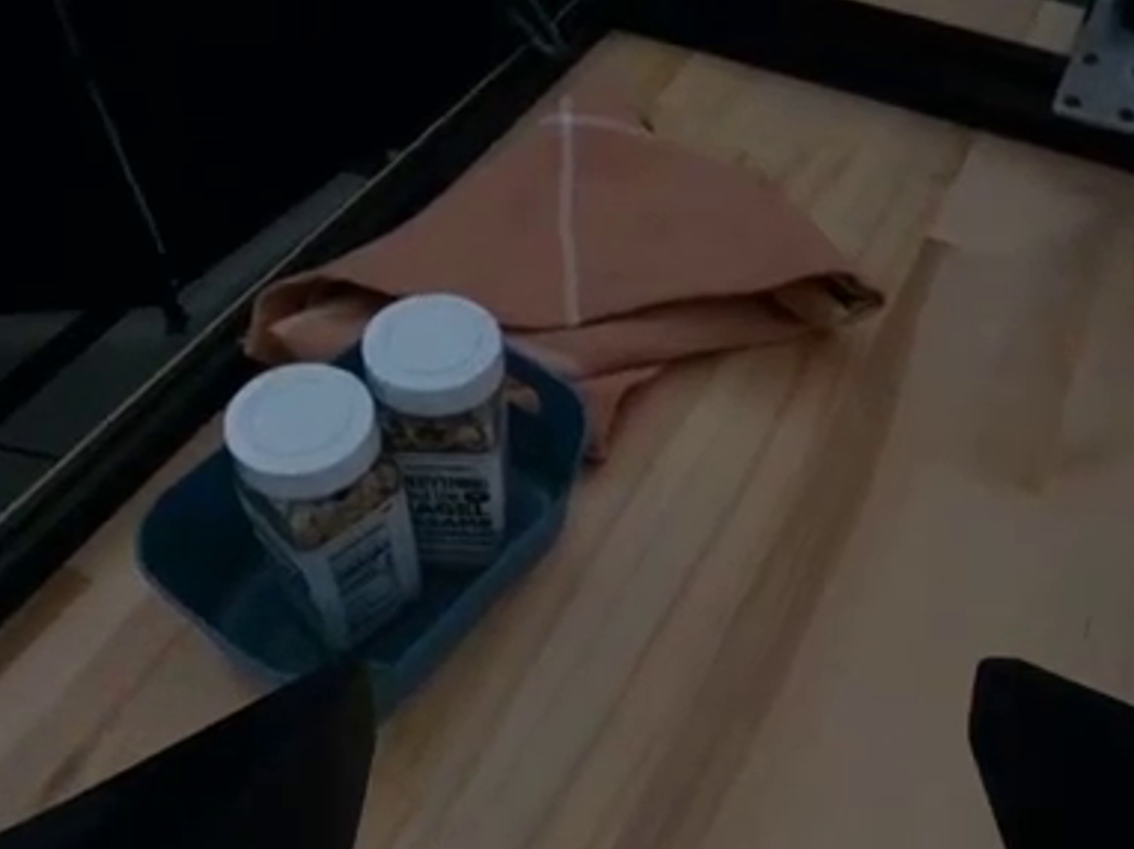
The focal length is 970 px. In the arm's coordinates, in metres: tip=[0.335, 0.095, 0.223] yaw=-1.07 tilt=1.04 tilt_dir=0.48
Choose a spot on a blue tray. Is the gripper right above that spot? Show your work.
Blue tray: at (200, 552)
Going straight down, the gripper lands: below the picture
Offset right in the picture ≈ -0.147 m
Offset up in the picture ≈ 0.165 m
Picture right, in the arm's axes = (cos(yaw), sin(yaw)) = (cos(-1.07), sin(-1.07)) = (0.480, -0.877)
Picture up, in the arm's axes = (-sin(yaw), cos(yaw)) = (0.877, 0.480)
Move = offset right × picture right + offset up × picture up = -0.147 × (0.480, -0.877) + 0.165 × (0.877, 0.480) = (0.074, 0.208) m
New position = tip + move = (0.335, 0.095) + (0.074, 0.208) = (0.409, 0.303) m
Distance to move = √(0.074² + 0.208²) = 0.221 m
Lined up (within 0.02 m)? 0.221 ≥ 0.02, so no
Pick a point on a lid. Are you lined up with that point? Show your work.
Lid: at (430, 338)
Going straight down, the gripper lands: below the picture
Offset right in the picture ≈ -0.059 m
Offset up in the picture ≈ 0.193 m
Picture right, in the arm's axes = (cos(yaw), sin(yaw)) = (cos(-1.07), sin(-1.07)) = (0.480, -0.877)
Picture up, in the arm's axes = (-sin(yaw), cos(yaw)) = (0.877, 0.480)
Move = offset right × picture right + offset up × picture up = -0.059 × (0.480, -0.877) + 0.193 × (0.877, 0.480) = (0.141, 0.144) m
New position = tip + move = (0.335, 0.095) + (0.141, 0.144) = (0.476, 0.239) m
Distance to move = √(0.141² + 0.144²) = 0.202 m
Lined up (within 0.02 m)? 0.202 ≥ 0.02, so no
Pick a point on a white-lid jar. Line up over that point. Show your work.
White-lid jar: at (319, 484)
Going straight down, the gripper lands: below the picture
Offset right in the picture ≈ -0.087 m
Offset up in the picture ≈ 0.139 m
Picture right, in the arm's axes = (cos(yaw), sin(yaw)) = (cos(-1.07), sin(-1.07)) = (0.480, -0.877)
Picture up, in the arm's axes = (-sin(yaw), cos(yaw)) = (0.877, 0.480)
Move = offset right × picture right + offset up × picture up = -0.087 × (0.480, -0.877) + 0.139 × (0.877, 0.480) = (0.080, 0.143) m
New position = tip + move = (0.335, 0.095) + (0.080, 0.143) = (0.415, 0.238) m
Distance to move = √(0.080² + 0.143²) = 0.164 m
Lined up before moving (within 0.02 m)? 0.164 ≥ 0.02, so no
